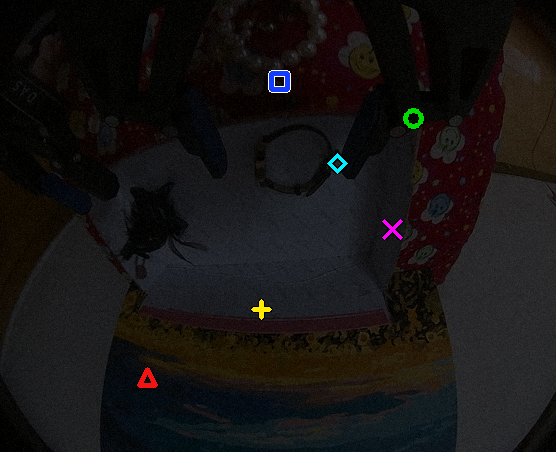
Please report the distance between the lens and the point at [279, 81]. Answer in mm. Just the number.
129
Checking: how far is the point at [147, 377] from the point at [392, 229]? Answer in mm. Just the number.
351
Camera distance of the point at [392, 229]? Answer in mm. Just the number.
167
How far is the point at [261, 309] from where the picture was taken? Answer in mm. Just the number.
206
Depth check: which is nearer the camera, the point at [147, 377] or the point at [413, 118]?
point at [413, 118]
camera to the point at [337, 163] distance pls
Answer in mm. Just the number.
169
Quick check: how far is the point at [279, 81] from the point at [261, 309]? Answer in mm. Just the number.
204
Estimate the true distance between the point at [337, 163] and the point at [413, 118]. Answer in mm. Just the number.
107
